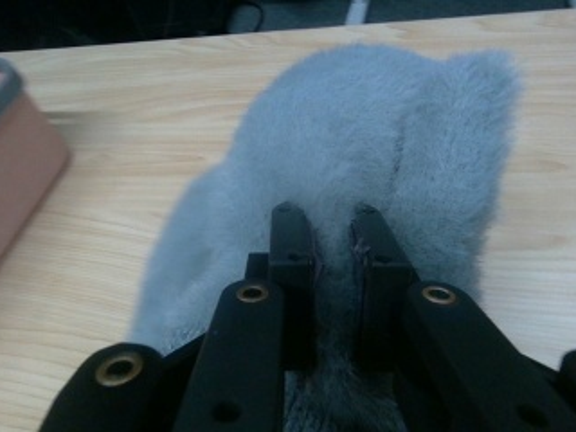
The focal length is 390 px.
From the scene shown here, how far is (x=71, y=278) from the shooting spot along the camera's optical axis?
0.913ft

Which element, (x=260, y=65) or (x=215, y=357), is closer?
(x=215, y=357)

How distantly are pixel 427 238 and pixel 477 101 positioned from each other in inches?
1.44

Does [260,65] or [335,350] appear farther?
[260,65]

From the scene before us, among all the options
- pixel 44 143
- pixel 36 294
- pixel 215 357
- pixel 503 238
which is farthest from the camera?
pixel 44 143

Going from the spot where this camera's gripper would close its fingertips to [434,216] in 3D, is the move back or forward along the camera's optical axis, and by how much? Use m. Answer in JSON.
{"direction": "back", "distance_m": 0.020}

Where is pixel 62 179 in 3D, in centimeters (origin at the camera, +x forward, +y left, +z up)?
(34.3, 20.0, 3.3)

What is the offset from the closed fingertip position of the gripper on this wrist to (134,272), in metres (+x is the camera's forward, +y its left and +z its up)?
(0.159, 0.115, -0.033)

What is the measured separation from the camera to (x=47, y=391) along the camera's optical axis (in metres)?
0.232

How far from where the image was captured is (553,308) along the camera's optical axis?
0.210 metres

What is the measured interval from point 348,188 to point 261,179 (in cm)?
2.8

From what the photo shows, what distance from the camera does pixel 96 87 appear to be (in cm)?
42.5

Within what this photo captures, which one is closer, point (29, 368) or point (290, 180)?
point (290, 180)

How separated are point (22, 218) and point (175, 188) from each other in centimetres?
12.5

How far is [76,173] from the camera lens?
1.129 ft

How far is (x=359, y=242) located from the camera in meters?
0.083

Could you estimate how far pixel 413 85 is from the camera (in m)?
0.101

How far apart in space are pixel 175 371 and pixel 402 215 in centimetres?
6.1

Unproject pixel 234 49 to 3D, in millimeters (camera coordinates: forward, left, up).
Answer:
(420, 57, 180)

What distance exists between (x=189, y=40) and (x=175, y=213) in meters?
0.257

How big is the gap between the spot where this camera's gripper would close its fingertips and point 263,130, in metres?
0.035

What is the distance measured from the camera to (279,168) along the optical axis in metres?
0.108

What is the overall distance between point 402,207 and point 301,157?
0.095 feet

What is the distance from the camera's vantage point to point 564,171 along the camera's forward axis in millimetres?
258

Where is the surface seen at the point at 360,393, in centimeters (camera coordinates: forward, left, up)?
(8.3, -1.6, -3.8)

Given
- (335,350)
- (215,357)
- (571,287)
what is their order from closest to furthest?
1. (215,357)
2. (335,350)
3. (571,287)

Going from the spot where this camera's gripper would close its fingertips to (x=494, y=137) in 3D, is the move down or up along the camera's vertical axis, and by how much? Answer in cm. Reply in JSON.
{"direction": "up", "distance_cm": 2.5}
